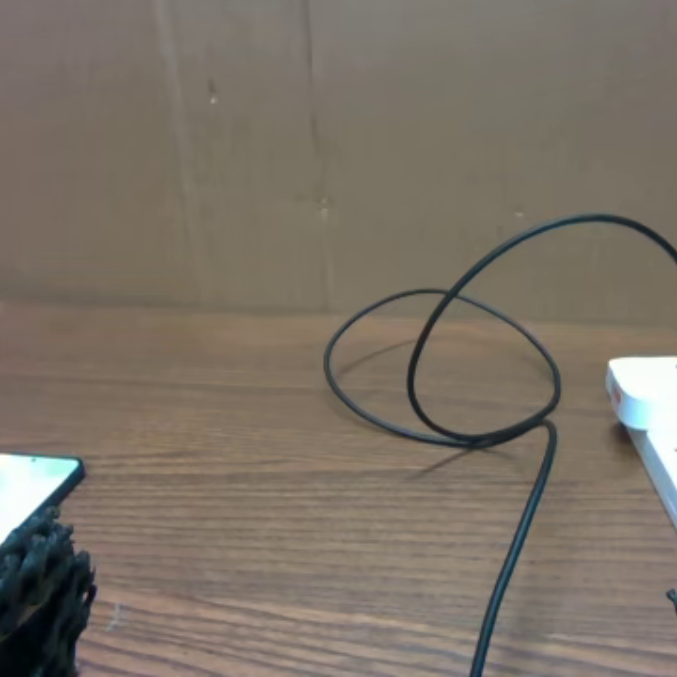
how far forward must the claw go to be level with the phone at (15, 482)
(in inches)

About 9.6 in

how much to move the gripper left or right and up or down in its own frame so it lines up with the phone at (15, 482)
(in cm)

Left 24.9 cm, then down 17.9 cm

